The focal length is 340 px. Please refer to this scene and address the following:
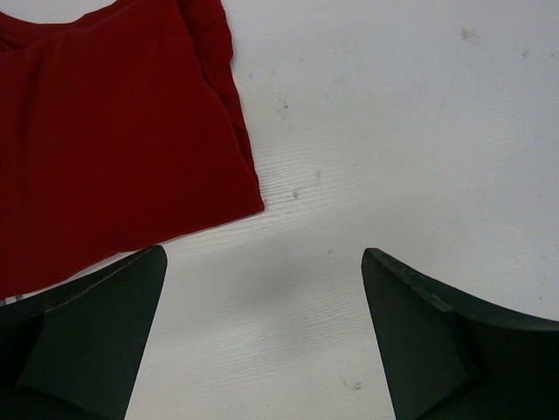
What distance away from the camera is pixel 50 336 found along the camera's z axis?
7.5 centimetres

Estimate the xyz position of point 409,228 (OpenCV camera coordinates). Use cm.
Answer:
(12.7, 1.3, 32.5)

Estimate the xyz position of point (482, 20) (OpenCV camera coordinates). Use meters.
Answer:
(0.202, -0.190, 0.329)

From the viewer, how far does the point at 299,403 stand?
12.65 inches

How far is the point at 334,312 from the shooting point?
1.061ft

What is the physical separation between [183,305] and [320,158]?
0.624 ft

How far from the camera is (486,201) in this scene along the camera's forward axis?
0.326 m

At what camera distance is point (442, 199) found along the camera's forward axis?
1.070 feet

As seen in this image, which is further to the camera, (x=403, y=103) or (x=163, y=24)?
(x=403, y=103)

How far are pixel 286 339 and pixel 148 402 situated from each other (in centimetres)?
14.3

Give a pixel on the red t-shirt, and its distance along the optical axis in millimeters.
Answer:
(113, 131), 289 millimeters

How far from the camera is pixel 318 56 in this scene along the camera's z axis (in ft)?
1.077

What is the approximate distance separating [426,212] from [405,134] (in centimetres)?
7.7

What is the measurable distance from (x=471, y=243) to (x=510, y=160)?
0.089 metres

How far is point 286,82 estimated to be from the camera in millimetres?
328

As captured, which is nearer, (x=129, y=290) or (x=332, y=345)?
(x=129, y=290)

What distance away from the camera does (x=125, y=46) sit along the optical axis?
288 mm
